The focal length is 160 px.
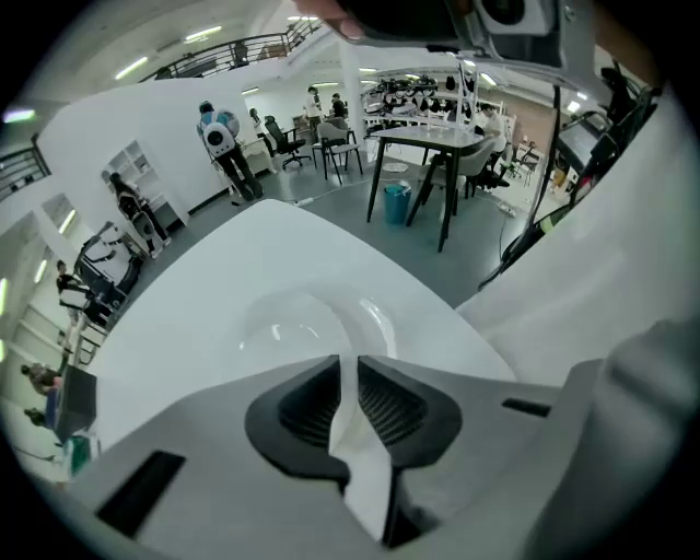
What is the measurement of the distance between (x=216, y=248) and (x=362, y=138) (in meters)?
4.05

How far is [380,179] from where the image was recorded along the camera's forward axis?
2189 millimetres

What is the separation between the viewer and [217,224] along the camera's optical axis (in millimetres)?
2025

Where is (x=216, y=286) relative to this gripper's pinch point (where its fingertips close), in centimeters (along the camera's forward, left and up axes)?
(11.8, 22.4, 3.9)

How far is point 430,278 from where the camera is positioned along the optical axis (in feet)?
3.83

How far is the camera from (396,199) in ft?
4.24

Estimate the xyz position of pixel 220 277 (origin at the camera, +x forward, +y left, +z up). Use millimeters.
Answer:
(238, 216, 0)

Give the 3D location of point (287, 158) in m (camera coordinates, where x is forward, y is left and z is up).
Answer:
(3.298, 1.451, 2.840)

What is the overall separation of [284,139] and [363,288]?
158.98 inches

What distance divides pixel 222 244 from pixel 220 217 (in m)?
2.74

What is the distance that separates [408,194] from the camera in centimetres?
128.3

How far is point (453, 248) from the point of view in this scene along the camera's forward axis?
4.316 ft

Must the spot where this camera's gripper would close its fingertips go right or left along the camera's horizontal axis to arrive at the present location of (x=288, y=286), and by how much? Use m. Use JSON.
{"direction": "left", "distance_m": 0.087}

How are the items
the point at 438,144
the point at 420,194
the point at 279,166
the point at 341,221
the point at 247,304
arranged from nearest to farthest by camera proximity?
the point at 247,304, the point at 438,144, the point at 420,194, the point at 341,221, the point at 279,166

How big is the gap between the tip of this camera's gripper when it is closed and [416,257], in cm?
131.5

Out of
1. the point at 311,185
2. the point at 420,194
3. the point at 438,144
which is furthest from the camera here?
the point at 311,185

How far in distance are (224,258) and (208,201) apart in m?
3.92

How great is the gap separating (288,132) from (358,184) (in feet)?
7.57

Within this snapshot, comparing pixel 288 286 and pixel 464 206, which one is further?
pixel 464 206

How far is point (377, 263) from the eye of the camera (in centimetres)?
21.2

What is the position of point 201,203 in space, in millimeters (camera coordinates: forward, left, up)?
(2581, 3030, 1518)

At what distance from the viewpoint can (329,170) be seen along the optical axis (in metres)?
2.62

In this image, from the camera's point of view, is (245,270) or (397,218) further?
(397,218)

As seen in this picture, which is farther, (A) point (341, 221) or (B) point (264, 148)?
(B) point (264, 148)

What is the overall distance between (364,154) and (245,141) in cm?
247.7

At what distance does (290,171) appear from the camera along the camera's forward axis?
9.490ft
